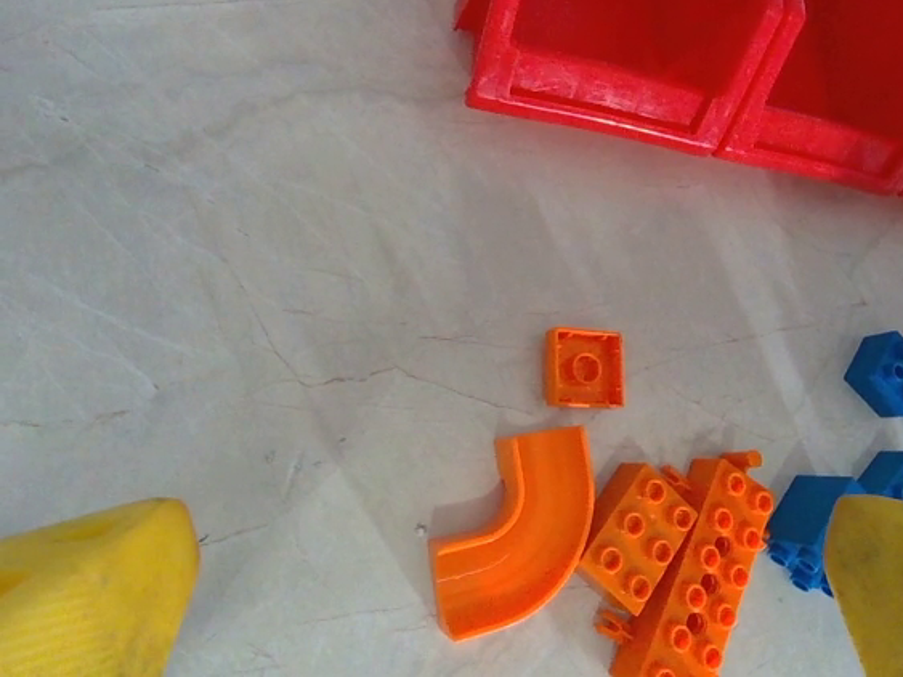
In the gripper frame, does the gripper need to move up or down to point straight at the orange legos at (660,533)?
Down.

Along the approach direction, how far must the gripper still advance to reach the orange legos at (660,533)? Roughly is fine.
11 centimetres.

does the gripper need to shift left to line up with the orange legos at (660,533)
No.

